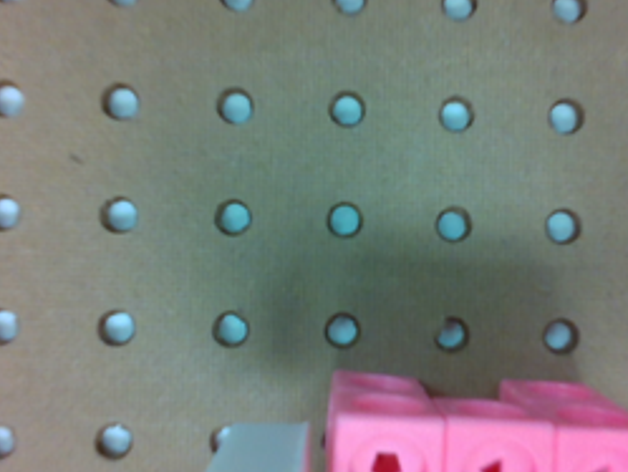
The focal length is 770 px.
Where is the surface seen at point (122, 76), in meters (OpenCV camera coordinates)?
(-0.043, -0.035, 0.176)

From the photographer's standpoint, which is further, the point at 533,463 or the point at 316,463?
the point at 316,463

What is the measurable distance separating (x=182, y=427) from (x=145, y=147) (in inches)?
2.49

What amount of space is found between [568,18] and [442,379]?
0.290ft

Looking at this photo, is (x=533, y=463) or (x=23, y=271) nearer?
(x=533, y=463)

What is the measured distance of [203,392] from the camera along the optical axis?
0.175 meters

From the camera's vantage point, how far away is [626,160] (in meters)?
0.176

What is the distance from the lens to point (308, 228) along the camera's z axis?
176 millimetres

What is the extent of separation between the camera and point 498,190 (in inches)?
6.93

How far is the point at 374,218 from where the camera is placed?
6.92 inches

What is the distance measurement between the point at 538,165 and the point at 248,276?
0.071 meters

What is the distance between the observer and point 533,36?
176 mm

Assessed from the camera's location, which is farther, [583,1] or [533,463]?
[583,1]

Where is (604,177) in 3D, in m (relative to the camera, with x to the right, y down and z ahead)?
(0.067, -0.013, 0.176)

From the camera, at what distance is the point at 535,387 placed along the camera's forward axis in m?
0.171

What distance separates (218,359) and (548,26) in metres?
0.107

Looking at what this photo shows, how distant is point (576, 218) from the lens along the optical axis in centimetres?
17.7

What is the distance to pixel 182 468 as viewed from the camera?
0.175m

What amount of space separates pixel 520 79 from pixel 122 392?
11.5 centimetres

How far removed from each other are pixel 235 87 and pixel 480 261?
0.068 meters

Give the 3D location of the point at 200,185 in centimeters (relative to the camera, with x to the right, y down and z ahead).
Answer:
(-2.5, -1.1, 17.6)
